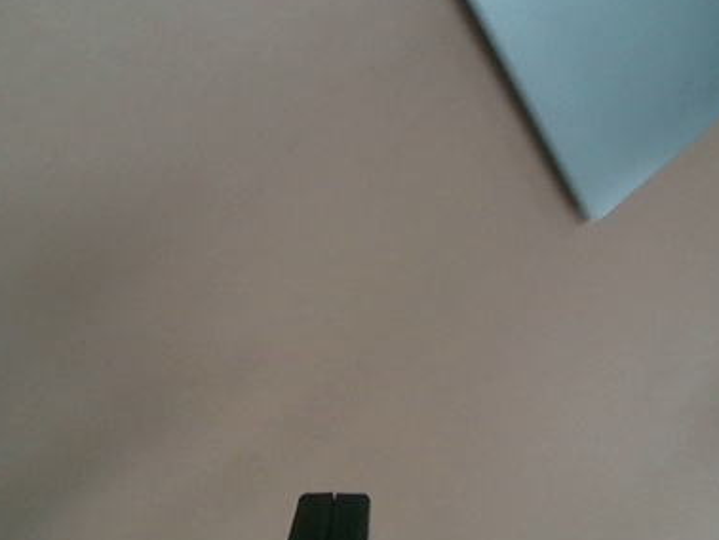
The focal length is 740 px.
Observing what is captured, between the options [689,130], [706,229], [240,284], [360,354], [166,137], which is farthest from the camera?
[706,229]

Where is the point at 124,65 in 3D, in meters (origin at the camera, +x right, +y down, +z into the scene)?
(-0.110, -0.096, 0.347)

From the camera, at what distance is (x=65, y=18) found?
0.333m

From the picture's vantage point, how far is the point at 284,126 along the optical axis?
1.252ft

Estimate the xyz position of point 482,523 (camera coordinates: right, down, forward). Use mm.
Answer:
(84, 173, 502)

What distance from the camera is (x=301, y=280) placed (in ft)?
1.339

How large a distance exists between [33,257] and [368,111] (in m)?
0.184

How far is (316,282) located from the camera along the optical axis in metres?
0.412

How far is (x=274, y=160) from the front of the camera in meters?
0.385

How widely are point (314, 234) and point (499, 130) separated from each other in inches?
4.91

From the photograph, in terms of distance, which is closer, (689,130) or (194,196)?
(194,196)

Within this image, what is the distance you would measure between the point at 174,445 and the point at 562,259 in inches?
10.22

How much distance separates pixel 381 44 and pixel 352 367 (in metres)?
0.183

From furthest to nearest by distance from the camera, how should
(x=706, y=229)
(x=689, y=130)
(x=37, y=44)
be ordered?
(x=706, y=229), (x=689, y=130), (x=37, y=44)

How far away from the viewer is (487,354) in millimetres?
466

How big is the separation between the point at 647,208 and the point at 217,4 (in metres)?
0.301

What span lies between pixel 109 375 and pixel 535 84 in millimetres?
283

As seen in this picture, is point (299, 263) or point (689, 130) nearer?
point (299, 263)

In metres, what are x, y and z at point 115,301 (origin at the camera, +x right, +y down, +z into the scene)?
(-0.123, 0.016, 0.375)

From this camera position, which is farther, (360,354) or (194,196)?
(360,354)

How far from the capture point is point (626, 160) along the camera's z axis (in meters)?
0.458

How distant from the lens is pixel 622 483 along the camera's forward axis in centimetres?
54.1

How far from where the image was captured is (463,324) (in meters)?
0.454
